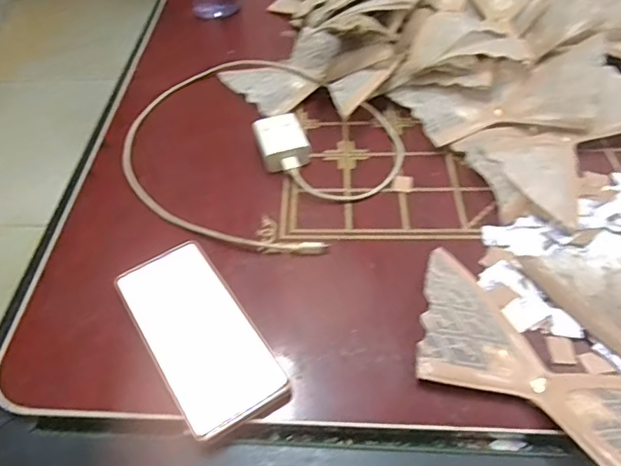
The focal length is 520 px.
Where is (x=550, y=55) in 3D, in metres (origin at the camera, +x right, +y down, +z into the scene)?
(0.267, -0.198, 0.602)

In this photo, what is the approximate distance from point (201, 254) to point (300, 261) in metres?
0.09

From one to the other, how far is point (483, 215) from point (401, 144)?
0.12 m

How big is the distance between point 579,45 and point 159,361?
53.6 centimetres

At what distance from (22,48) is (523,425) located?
261.2 cm

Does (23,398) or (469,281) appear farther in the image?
(469,281)

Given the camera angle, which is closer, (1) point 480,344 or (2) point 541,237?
(1) point 480,344

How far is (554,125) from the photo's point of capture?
0.54m

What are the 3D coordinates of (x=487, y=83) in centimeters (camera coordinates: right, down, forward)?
(18.7, -15.8, 56.8)

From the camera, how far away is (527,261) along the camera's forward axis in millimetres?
439

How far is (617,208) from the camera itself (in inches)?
18.43

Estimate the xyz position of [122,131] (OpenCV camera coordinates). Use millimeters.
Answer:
(-218, -118, 595)

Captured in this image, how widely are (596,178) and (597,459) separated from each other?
280 millimetres

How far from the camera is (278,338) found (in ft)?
1.33

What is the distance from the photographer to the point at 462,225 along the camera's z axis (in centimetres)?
48.7

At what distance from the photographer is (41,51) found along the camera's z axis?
2.33 meters

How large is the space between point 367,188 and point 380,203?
0.83 inches

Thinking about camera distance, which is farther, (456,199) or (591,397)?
(456,199)

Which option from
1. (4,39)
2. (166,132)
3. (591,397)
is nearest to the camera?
(591,397)

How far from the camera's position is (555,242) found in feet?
1.50

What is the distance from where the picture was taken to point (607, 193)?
0.48 m

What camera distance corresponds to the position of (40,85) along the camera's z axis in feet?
7.30

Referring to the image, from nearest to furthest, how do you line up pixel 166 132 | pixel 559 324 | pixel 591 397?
1. pixel 591 397
2. pixel 559 324
3. pixel 166 132
